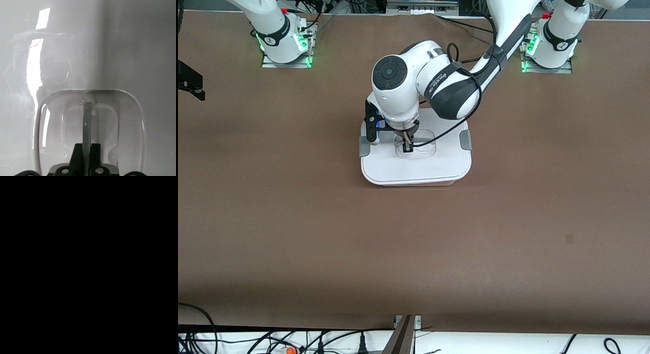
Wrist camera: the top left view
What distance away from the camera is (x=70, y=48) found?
6.57 inches

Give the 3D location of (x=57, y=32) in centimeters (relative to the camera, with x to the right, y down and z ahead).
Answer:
(-2.4, -4.5, 16.4)

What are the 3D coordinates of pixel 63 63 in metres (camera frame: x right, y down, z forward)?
(-0.020, -0.020, 0.171)

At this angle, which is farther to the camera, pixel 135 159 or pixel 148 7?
pixel 135 159

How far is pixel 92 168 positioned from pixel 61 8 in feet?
0.39

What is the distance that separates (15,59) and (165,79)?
0.424ft

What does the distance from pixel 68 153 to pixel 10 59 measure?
9.8 centimetres

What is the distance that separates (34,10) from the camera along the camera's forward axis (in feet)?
0.53

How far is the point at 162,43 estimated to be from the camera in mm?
164

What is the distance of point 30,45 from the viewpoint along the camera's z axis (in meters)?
0.17

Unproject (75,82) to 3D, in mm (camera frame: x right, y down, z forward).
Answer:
(-11, -5, 175)

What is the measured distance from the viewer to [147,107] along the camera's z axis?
17.9 cm

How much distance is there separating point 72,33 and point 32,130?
0.09 metres

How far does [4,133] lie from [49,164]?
0.163 feet

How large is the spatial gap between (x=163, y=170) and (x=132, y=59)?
113mm

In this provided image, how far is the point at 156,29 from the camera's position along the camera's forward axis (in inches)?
6.35

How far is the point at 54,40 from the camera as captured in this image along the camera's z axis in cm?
16.6

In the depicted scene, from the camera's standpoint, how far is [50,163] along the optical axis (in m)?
0.19

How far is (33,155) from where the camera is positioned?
0.623ft
